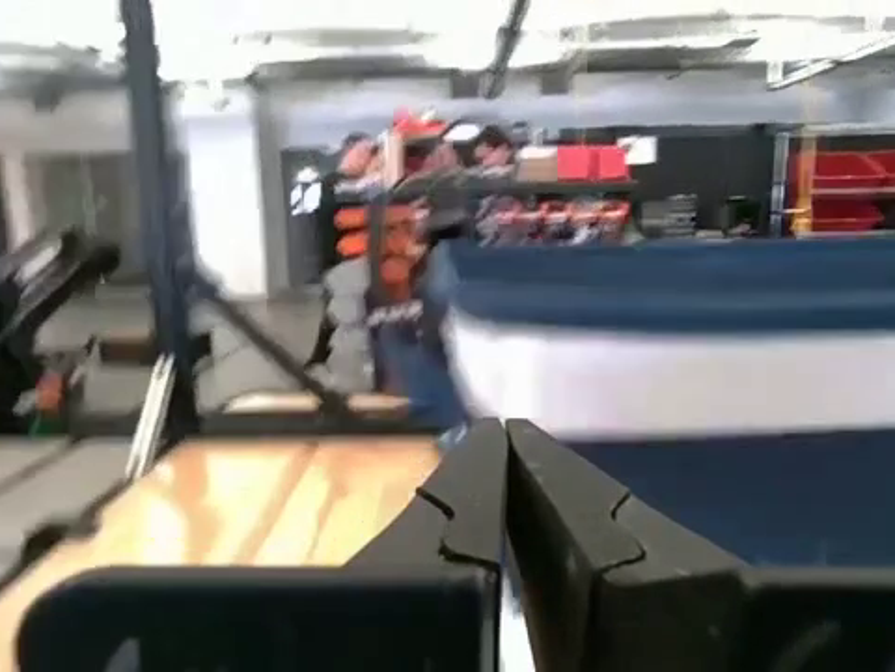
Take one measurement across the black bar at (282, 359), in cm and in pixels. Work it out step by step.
Actual size ≈ 24.6 cm
Endpoints: (195, 284), (344, 413)
Apparent size = sqrt((344 - 195)^2 + (413 - 284)^2) = 197 px
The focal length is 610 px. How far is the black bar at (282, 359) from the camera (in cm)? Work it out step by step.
Depth = focal length * actual size / apparent size = 610 * 24.6 / 197 = 76.2 cm
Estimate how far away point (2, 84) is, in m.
4.461
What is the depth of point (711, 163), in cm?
378.6
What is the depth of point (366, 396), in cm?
93.9
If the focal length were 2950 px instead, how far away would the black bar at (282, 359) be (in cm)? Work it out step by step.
Depth = focal length * actual size / apparent size = 2950 * 24.6 / 197 = 368.4 cm
